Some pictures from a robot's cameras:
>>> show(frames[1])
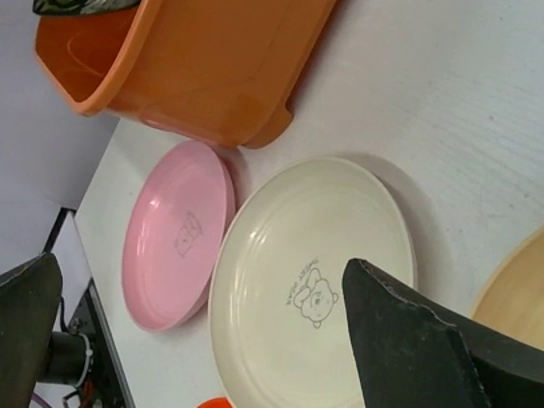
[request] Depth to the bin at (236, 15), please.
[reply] About 15.1 inches
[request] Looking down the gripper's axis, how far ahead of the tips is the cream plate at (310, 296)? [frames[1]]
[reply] About 4.4 inches
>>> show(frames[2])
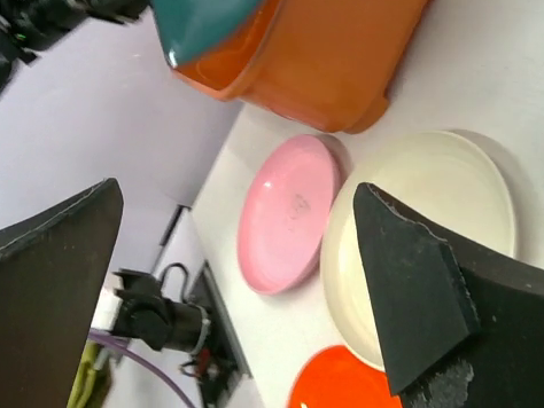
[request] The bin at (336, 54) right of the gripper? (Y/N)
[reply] Y
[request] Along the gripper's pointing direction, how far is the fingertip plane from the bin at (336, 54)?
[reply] About 10.1 inches
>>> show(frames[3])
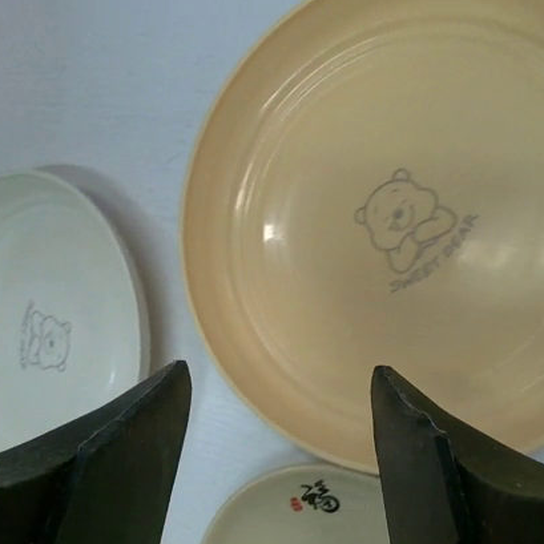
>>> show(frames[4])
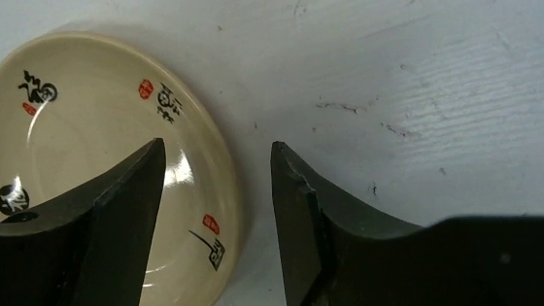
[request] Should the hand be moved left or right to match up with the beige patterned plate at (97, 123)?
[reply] Left
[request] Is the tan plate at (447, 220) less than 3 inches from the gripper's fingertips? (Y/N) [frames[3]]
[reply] N
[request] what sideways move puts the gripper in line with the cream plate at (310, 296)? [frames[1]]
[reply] Right by 2.7 inches
